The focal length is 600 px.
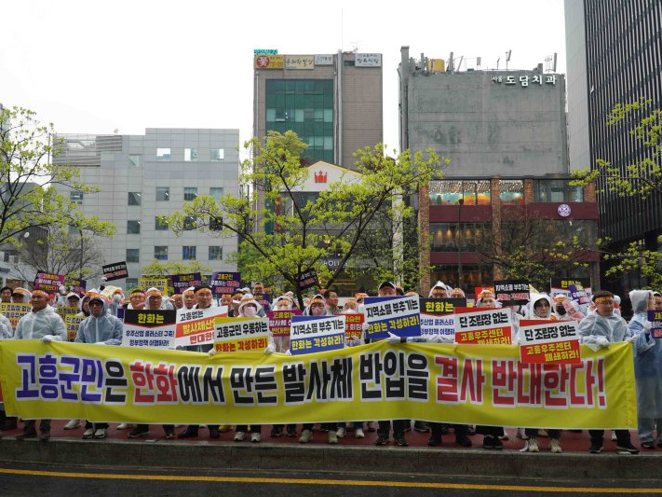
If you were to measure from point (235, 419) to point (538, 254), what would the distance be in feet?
123

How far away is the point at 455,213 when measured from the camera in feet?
179

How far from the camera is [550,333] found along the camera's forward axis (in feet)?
24.5

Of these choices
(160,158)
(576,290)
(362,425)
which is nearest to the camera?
(362,425)

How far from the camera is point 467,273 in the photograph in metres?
53.8

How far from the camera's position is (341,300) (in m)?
51.1

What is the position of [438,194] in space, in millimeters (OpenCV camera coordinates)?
(9877, -4979, 55238)

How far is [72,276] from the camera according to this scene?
4312 centimetres

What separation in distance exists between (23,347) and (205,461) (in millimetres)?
3042

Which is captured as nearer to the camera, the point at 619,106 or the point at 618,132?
the point at 619,106

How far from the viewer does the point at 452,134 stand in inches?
2739

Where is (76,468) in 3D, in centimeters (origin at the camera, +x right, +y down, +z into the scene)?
(-311, 269, 742)

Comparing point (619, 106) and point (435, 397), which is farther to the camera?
point (619, 106)

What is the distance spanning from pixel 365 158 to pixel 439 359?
650 inches

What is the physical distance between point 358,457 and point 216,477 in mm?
1698

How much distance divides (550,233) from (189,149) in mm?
40940

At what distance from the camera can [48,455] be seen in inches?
305

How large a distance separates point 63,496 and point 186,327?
2976mm

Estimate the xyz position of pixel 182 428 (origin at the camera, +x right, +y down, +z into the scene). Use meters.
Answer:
(-2.22, 2.70, 9.06)

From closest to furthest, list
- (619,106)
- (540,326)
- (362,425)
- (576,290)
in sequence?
(540,326) → (362,425) → (576,290) → (619,106)

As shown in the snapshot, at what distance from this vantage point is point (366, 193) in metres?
22.0

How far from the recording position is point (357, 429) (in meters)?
8.49
